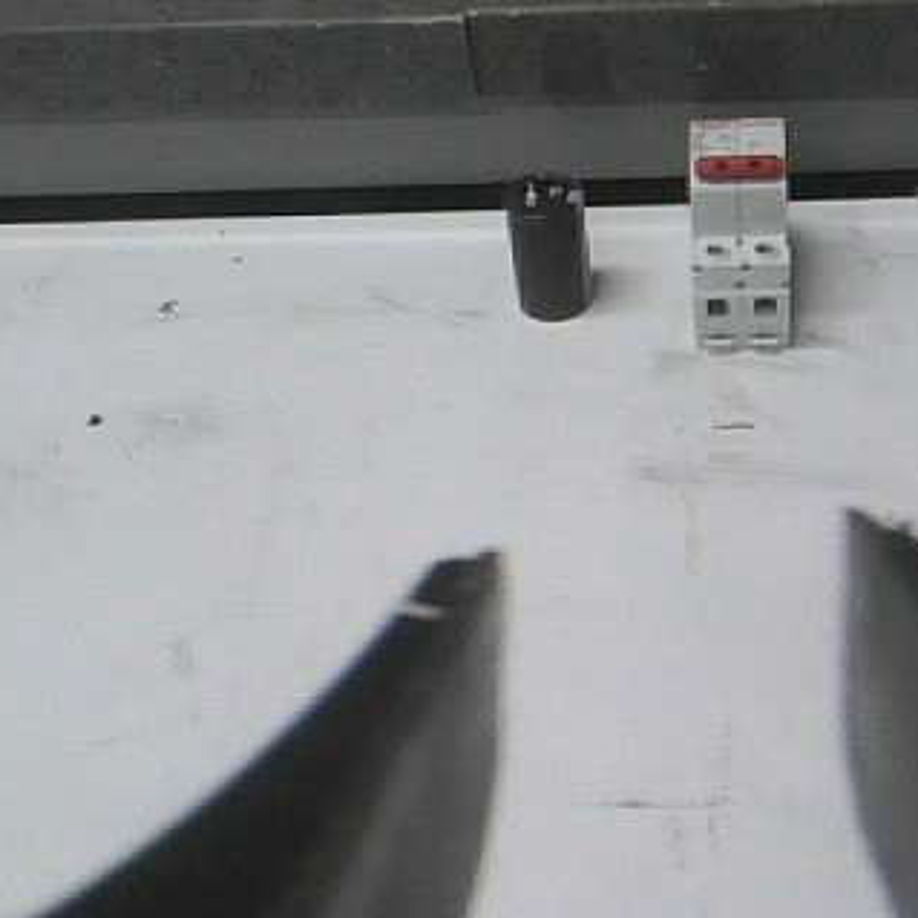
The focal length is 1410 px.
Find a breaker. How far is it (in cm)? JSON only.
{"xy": [735, 156], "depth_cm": 49.9}
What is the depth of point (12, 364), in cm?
54.6
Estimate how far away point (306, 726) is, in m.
0.09
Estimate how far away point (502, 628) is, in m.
0.44
